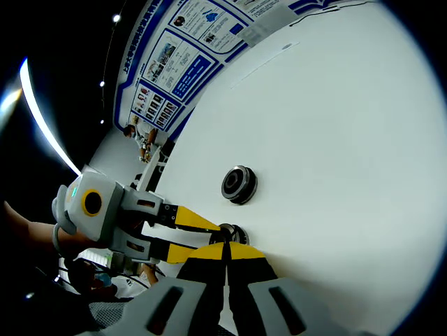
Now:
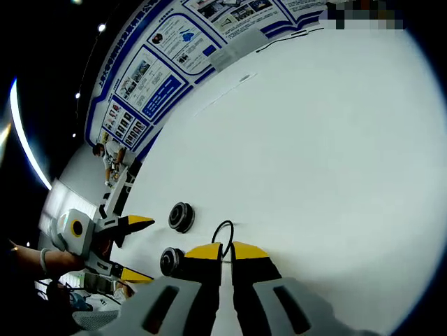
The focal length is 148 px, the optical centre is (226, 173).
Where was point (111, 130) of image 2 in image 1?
[141, 113]
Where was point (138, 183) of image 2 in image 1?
[174, 158]
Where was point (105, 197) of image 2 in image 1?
[136, 178]
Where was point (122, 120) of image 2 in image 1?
[152, 102]
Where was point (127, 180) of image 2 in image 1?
[160, 160]
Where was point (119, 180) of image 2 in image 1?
[151, 160]
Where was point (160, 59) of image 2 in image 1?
[186, 41]
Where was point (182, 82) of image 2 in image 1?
[212, 62]
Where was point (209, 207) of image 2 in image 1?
[278, 170]
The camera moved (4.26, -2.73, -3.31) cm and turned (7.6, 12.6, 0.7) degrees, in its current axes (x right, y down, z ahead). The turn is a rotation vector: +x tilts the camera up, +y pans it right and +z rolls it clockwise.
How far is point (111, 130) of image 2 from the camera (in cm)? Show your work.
In image 1: (141, 113)
Lens distortion: too large to triangulate
Depth by eye: about 266.4 cm
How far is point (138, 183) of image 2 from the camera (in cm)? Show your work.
In image 1: (174, 158)
Lens distortion: too large to triangulate
Depth by eye: about 58.5 cm
